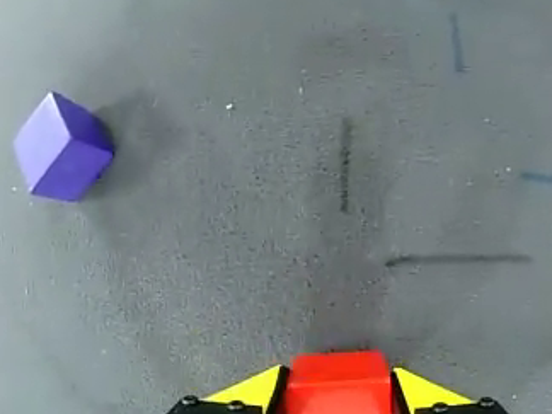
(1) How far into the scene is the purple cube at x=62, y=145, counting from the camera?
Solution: 12 cm
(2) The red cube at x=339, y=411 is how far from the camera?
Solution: 9 cm
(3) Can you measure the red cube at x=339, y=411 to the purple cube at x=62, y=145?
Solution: 13 cm
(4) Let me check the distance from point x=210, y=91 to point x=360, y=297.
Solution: 10 cm
